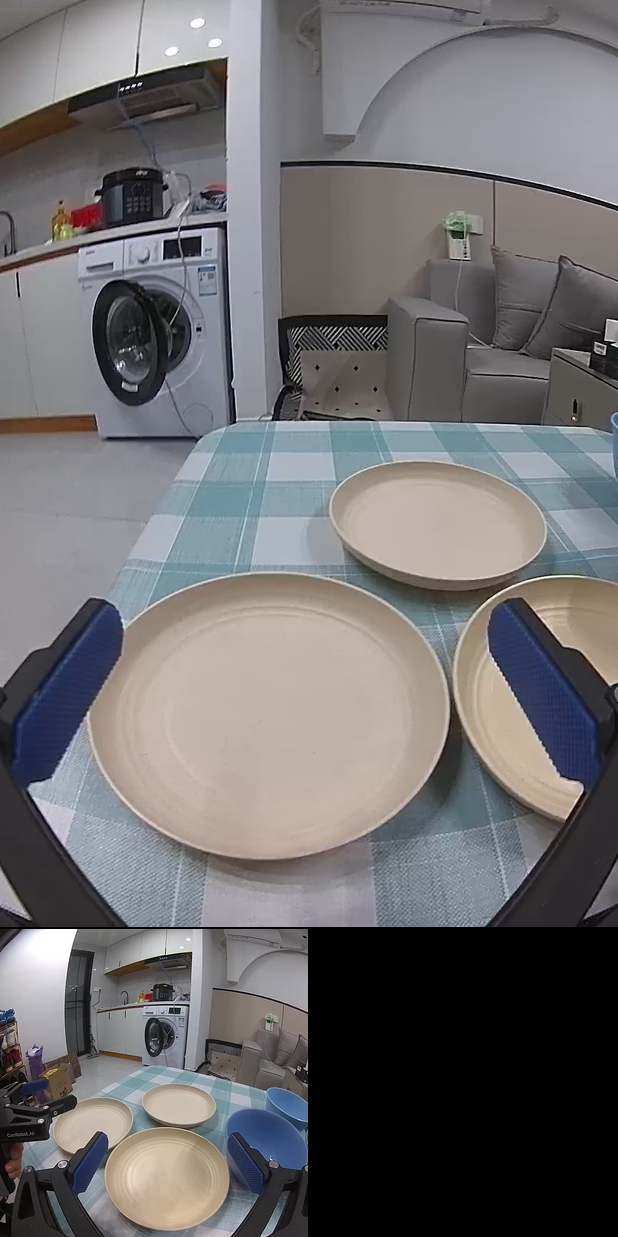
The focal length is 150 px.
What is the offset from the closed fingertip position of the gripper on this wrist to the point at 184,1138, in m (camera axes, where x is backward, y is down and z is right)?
(-0.140, 0.064, 0.046)

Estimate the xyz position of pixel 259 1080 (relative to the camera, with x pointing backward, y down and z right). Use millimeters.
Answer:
(-1083, -38, 973)

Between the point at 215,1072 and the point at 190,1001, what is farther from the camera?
the point at 215,1072

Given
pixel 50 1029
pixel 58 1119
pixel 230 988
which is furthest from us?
pixel 230 988

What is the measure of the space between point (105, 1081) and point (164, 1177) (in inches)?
61.68

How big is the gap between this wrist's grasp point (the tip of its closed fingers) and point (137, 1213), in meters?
0.13

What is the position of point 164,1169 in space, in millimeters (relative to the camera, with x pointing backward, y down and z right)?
(-213, 146, 15)

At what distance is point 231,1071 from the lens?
1909 millimetres

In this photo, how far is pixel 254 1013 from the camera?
1.44 meters

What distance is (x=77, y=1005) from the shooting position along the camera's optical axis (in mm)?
2059

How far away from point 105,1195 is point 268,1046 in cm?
203.5

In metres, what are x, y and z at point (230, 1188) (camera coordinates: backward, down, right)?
(-0.167, 0.175, 0.123)

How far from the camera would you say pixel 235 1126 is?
21.8cm

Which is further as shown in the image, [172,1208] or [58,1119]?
[58,1119]

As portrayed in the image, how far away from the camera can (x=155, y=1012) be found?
1.67m

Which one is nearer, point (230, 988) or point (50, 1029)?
point (50, 1029)

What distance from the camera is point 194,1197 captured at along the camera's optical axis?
0.16 meters

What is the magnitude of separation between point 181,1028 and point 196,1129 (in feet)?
4.86

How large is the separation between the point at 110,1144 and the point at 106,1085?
4.511 ft

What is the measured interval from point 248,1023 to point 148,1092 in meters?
1.90

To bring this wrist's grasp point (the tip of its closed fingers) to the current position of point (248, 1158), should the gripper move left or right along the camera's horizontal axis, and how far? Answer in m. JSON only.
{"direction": "right", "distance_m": 0.043}

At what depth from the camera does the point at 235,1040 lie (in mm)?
1750

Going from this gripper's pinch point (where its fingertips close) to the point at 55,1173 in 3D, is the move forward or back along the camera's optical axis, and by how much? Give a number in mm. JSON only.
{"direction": "back", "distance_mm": 73}

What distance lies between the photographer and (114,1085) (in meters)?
0.51

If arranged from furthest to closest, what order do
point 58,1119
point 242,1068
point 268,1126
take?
point 242,1068, point 58,1119, point 268,1126

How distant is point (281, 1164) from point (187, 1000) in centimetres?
180.9

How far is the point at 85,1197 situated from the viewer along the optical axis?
0.16m
